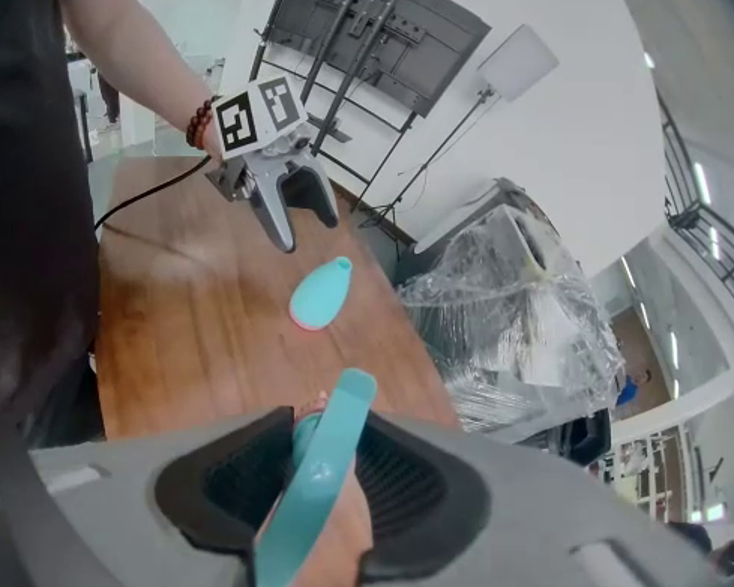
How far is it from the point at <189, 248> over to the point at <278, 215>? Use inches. 9 inches
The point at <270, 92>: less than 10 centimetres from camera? no
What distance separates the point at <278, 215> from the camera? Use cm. 23 centimetres
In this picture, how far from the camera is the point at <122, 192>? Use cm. 28 centimetres
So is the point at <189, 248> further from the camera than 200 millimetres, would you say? yes
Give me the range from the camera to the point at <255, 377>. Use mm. 297 millimetres
